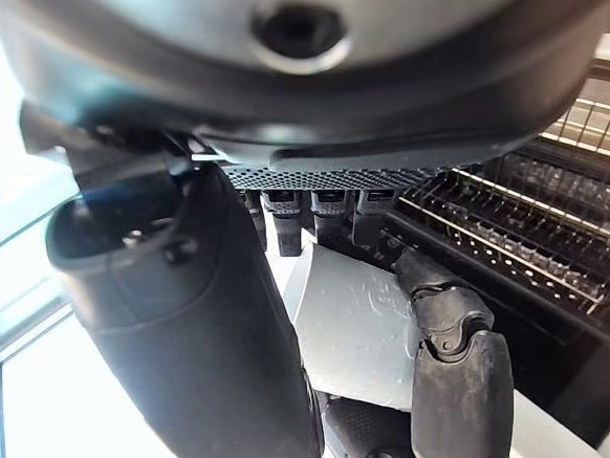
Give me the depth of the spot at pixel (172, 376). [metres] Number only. 0.062
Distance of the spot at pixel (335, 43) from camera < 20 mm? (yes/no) no
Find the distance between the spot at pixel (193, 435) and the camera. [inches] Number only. 2.7
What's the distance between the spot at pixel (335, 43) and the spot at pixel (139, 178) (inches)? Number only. 1.5
